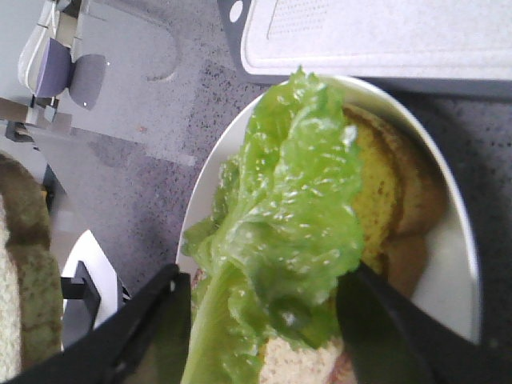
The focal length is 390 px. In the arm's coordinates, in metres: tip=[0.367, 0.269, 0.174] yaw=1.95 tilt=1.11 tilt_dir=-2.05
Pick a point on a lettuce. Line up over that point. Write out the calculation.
Lettuce: pixel (282, 234)
Where the gripper would land: (263, 290)
Error right in the picture ~ 0.014 m
Error up in the picture ~ 0.013 m
Picture right, in the arm's axes = (cos(yaw), sin(yaw)) = (cos(1.95), sin(1.95)) = (-0.370, 0.929)
Picture up, in the arm's axes = (-sin(yaw), cos(yaw)) = (-0.929, -0.370)
Move = error right * picture right + error up * picture up = 0.014 * (-0.370, 0.929) + 0.013 * (-0.929, -0.370) = (-0.017, 0.008) m
Goal = tip + move = (0.367, 0.269) + (-0.017, 0.008) = (0.350, 0.277) m
Distance to move = sqrt((-0.017)**2 + 0.008**2) = 0.019 m
Lined up before moving (within 0.02 m)? 0.019 < 0.02, so yes
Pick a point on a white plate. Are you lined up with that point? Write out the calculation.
White plate: pixel (446, 294)
Where the gripper would land: (263, 290)
Error right in the picture ~ 0.026 m
Error up in the picture ~ -0.001 m
Picture right, in the arm's axes = (cos(yaw), sin(yaw)) = (cos(1.95), sin(1.95)) = (-0.370, 0.929)
Picture up, in the arm's axes = (-sin(yaw), cos(yaw)) = (-0.929, -0.370)
Move = error right * picture right + error up * picture up = 0.026 * (-0.370, 0.929) + (-0.001) * (-0.929, -0.370) = (-0.009, 0.025) m
Goal = tip + move = (0.367, 0.269) + (-0.009, 0.025) = (0.358, 0.294) m
Distance to move = sqrt((-0.009)**2 + 0.025**2) = 0.027 m
Lined up (within 0.02 m)? 0.027 >= 0.02, so no
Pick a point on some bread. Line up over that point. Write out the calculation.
Bread: pixel (30, 295)
Where the gripper would land: (263, 290)
Error right in the picture ~ -0.089 m
Error up in the picture ~ 0.005 m
Picture right, in the arm's axes = (cos(yaw), sin(yaw)) = (cos(1.95), sin(1.95)) = (-0.370, 0.929)
Picture up, in the arm's axes = (-sin(yaw), cos(yaw)) = (-0.929, -0.370)
Move = error right * picture right + error up * picture up = -0.089 * (-0.370, 0.929) + 0.005 * (-0.929, -0.370) = (0.028, -0.085) m
Goal = tip + move = (0.367, 0.269) + (0.028, -0.085) = (0.395, 0.184) m
Distance to move = sqrt(0.028**2 + (-0.085)**2) = 0.089 m
Lined up before moving (within 0.02 m)? 0.089 >= 0.02, so no
